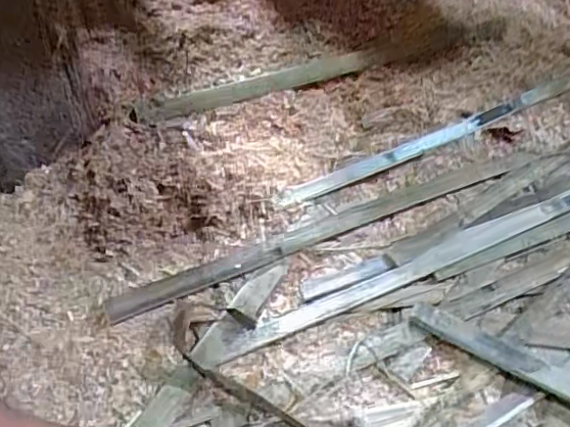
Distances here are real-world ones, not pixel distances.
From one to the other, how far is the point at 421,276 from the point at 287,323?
0.142 metres

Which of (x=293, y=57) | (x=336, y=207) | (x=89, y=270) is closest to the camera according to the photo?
(x=89, y=270)

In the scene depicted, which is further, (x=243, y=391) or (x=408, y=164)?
(x=408, y=164)

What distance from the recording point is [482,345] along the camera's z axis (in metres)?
0.531

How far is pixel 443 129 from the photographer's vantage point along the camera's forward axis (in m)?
0.710

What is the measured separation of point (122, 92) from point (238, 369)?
1.047 ft

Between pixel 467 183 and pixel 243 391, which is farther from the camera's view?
pixel 467 183

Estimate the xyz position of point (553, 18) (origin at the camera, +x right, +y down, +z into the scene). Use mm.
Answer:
(409, -297, 912)

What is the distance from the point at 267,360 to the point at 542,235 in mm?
327

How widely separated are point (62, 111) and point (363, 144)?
0.333 m

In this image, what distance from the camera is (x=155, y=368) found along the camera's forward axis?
518 millimetres

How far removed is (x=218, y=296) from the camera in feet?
1.832

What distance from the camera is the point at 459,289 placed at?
1.932 feet

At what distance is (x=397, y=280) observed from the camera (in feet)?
1.920

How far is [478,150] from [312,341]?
32.1cm

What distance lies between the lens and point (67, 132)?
611 millimetres

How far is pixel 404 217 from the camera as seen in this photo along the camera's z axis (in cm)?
64.4

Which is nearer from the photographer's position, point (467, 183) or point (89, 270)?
point (89, 270)

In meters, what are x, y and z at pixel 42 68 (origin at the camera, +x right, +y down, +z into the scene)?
(-0.225, -0.134, 0.555)

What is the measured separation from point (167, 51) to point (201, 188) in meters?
0.186

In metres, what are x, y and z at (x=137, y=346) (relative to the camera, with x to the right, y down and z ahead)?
(-0.129, 0.117, 0.524)

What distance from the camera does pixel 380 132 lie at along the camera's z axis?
71.3cm

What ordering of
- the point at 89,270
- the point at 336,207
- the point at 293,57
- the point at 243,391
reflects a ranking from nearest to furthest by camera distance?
the point at 243,391
the point at 89,270
the point at 336,207
the point at 293,57
